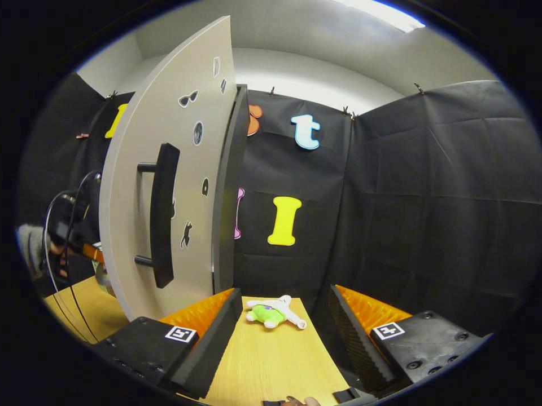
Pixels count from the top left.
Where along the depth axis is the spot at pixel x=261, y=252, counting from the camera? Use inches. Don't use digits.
thirty-eight inches
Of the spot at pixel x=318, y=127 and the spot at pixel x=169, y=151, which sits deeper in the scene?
the spot at pixel x=318, y=127
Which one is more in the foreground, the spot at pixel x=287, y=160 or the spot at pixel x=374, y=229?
the spot at pixel x=374, y=229
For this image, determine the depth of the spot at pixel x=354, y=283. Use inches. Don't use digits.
thirty-one inches
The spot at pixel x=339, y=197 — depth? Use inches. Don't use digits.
forty inches
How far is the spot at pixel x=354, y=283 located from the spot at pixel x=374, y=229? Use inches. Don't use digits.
fourteen inches
